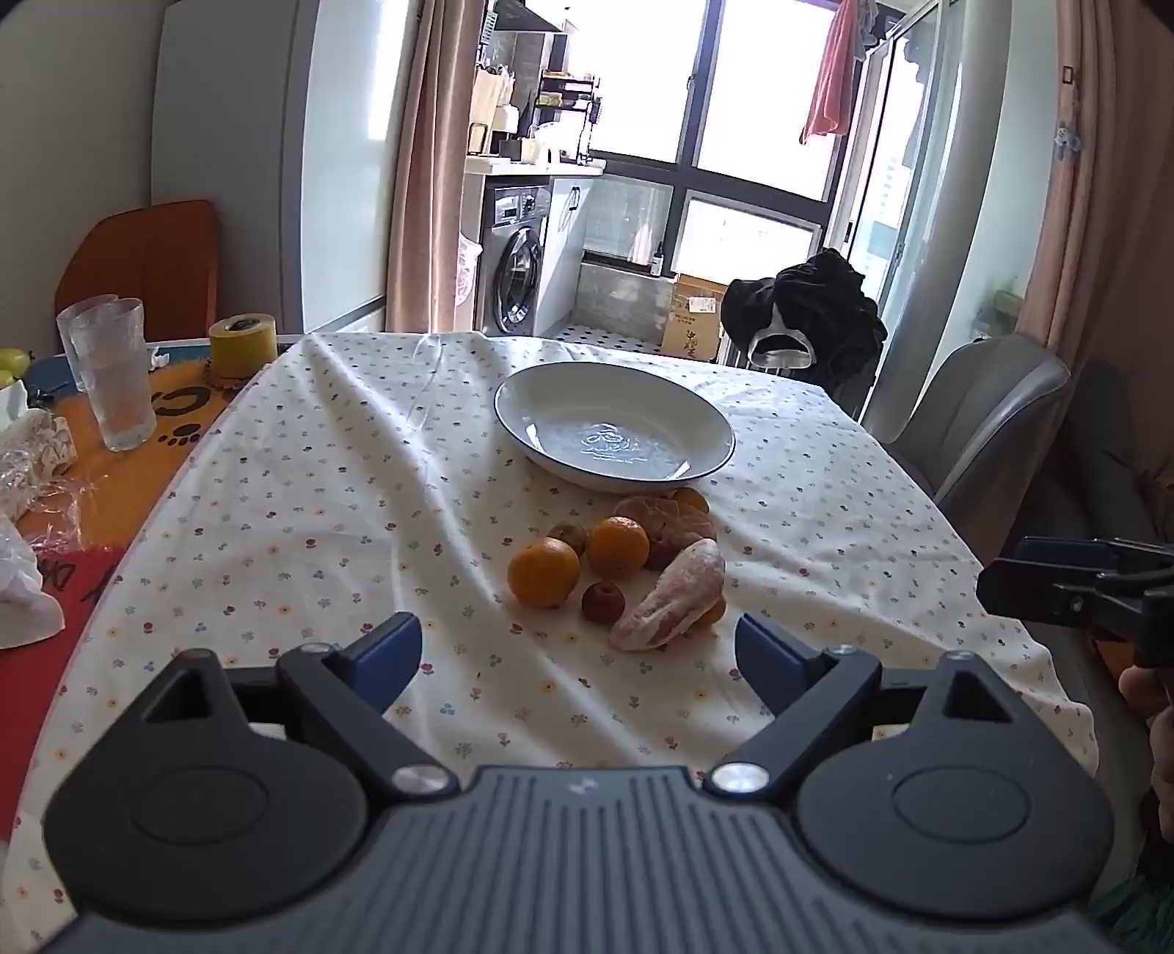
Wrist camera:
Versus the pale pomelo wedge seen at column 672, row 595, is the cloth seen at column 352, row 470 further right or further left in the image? Left.
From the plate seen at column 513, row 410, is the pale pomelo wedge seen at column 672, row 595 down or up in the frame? Down.
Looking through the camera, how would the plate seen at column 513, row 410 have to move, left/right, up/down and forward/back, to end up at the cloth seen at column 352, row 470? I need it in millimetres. Left: 119 millimeters / down: 52 millimeters / back: 62 millimeters.
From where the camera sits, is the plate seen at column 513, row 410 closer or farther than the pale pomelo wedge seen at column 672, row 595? Farther.
